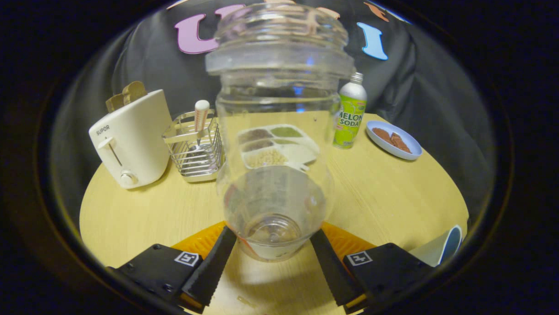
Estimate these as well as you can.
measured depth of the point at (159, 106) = 22.5 centimetres.
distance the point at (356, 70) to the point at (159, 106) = 81.1 centimetres.
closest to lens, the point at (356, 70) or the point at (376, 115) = The point at (356, 70).
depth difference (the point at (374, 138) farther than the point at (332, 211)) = 16.3 centimetres.
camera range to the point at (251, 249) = 10.3 centimetres.
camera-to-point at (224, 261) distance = 8.4 centimetres.
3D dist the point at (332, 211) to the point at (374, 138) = 29.0 centimetres.
